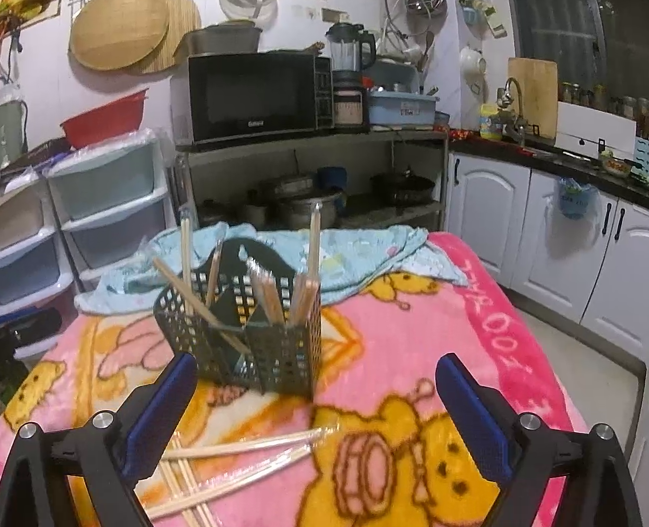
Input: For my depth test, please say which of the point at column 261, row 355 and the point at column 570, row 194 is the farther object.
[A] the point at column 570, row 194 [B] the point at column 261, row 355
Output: A
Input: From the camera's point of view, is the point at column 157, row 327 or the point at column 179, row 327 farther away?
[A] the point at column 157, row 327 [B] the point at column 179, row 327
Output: A
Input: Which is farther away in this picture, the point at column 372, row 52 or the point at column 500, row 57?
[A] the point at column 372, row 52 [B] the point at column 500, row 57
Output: B
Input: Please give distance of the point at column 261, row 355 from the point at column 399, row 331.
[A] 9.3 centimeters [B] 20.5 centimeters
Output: B
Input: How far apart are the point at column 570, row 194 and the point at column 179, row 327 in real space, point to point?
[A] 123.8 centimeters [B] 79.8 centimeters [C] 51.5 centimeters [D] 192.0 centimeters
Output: A
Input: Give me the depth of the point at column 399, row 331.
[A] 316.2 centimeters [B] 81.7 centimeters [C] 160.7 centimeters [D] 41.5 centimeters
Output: D
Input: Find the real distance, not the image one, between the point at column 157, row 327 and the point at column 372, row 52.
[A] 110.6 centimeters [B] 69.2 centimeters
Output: A
